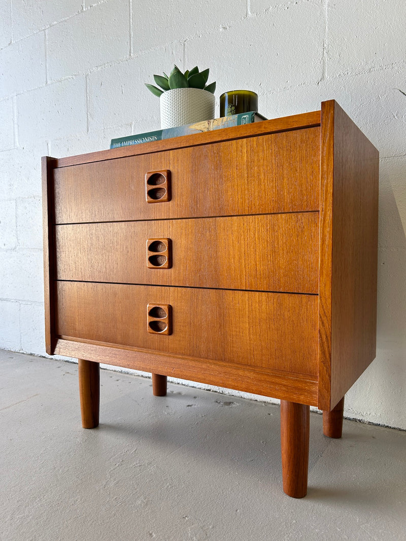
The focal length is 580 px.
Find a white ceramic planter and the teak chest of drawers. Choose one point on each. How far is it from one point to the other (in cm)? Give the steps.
White ceramic planter: at (185, 106), depth ≈ 123.5 cm
Teak chest of drawers: at (221, 265), depth ≈ 107.3 cm
Offset across the image ≈ 35.0 cm
Depth offset = 123.5 - 107.3 = 16.2 cm
Straight-line distance = √(offset across the image² + depth offset²) = √(35.0² + 16.2²) = 38.6 cm
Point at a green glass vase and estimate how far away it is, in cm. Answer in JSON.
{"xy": [238, 102], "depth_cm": 118.7}
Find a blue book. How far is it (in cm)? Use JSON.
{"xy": [189, 129], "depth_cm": 112.6}
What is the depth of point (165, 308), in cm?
114.2
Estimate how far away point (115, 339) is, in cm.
122.2
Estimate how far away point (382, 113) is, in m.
1.329
